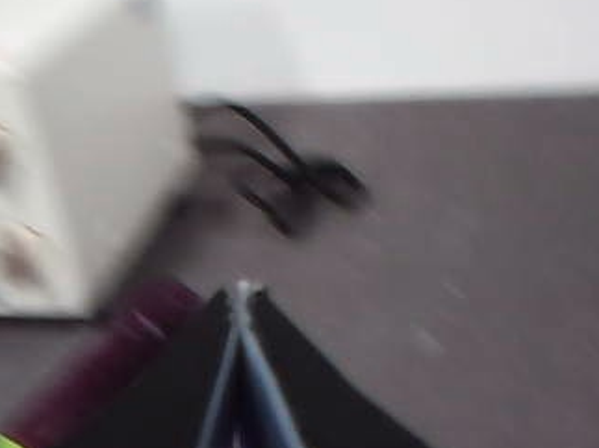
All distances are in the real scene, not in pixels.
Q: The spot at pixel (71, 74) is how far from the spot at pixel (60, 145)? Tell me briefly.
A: It comes to 4.6 centimeters.
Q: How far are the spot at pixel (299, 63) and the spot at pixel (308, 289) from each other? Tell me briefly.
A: Somewhere around 34.0 centimeters.
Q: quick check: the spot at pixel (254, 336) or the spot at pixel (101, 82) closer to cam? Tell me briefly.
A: The closer one is the spot at pixel (254, 336).
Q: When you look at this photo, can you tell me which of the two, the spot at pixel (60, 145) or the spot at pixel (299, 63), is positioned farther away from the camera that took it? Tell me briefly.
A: The spot at pixel (299, 63).
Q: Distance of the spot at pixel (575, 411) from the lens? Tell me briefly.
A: It's 45.8 centimeters away.
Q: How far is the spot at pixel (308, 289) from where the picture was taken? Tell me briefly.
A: Approximately 57.4 centimeters.
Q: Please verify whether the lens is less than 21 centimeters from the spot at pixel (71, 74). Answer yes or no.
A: No.
